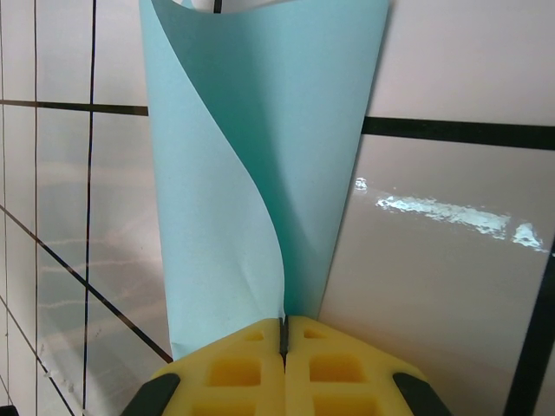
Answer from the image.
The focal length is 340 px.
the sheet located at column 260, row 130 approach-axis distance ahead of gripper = 2.5 centimetres
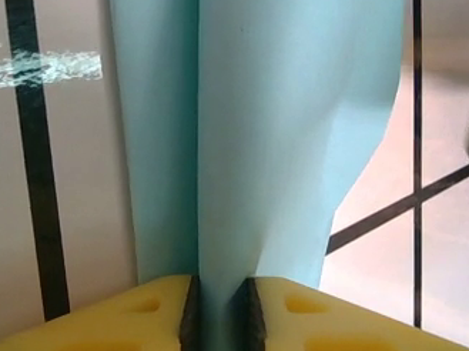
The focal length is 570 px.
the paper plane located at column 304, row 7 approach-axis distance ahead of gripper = 2.6 centimetres
